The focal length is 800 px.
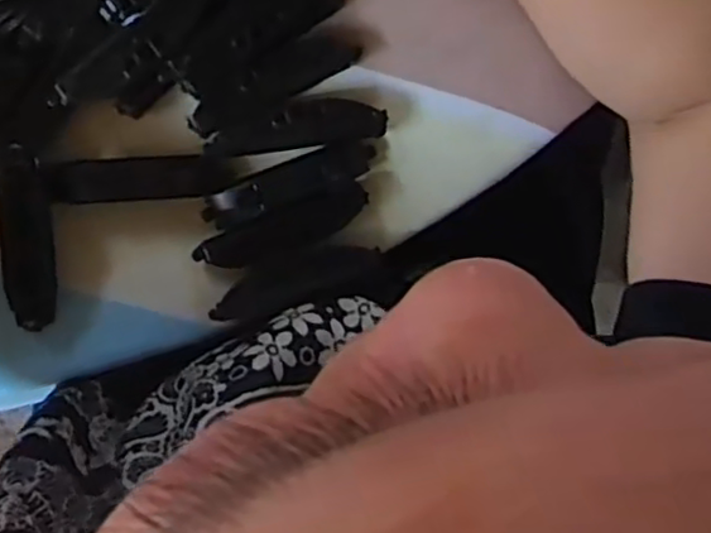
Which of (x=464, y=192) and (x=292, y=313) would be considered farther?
(x=464, y=192)

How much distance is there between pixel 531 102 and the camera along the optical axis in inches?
15.44

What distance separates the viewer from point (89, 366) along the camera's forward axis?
36.7 centimetres

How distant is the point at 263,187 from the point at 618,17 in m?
0.173

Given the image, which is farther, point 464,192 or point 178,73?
point 464,192

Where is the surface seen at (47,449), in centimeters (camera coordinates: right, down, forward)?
(-11.5, 6.8, 29.5)

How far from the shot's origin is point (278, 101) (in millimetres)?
354

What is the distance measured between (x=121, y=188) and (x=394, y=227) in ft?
0.421

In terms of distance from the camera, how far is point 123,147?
355 millimetres

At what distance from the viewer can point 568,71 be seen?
376mm

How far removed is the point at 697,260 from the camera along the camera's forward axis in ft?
1.132

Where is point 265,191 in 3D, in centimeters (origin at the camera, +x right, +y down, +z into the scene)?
(-4.1, -3.4, 36.6)

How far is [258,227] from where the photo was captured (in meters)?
0.365

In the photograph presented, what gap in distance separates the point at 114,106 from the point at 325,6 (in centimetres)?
10.2

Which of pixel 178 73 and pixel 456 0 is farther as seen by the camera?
pixel 456 0

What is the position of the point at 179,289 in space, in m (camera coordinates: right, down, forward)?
(-0.081, 0.011, 0.369)

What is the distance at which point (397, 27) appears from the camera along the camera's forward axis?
0.374 metres

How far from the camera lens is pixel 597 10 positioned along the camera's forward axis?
35.4 cm

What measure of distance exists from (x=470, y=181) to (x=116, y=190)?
6.51 inches

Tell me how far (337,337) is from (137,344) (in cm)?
9.7

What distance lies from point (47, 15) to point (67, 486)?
18.4cm
